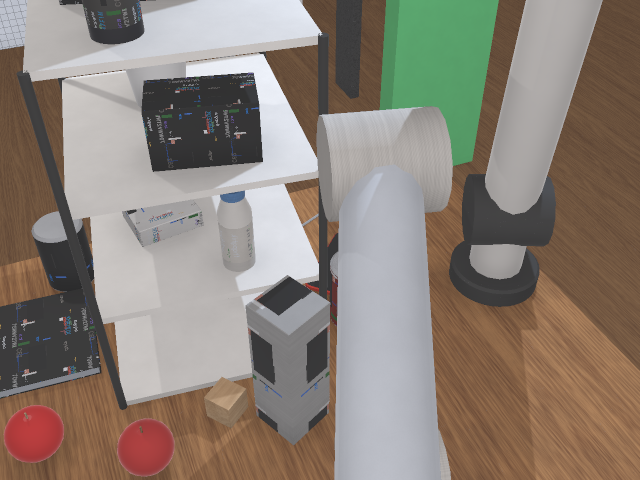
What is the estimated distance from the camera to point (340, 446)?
0.452m

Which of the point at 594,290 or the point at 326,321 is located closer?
the point at 326,321

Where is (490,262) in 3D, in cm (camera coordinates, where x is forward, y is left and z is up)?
(106.0, -25.7, -3.4)

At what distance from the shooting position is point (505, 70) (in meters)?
3.353

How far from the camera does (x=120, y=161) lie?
80.2 centimetres

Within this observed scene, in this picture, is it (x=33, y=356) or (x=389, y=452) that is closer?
(x=389, y=452)

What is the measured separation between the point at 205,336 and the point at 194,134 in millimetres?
366

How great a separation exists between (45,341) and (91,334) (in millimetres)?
64

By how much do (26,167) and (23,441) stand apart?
2.129 m

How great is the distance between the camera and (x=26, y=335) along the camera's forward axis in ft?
3.342

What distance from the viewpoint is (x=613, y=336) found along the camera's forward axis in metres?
2.071

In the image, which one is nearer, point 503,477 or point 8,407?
point 503,477

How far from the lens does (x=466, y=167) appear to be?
8.979 ft

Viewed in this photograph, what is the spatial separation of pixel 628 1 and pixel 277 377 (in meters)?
3.939

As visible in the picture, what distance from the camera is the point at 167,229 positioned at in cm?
93.5

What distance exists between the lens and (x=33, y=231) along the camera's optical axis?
1.050 metres

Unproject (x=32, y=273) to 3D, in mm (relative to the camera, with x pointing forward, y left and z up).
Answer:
(1139, 466, -54)
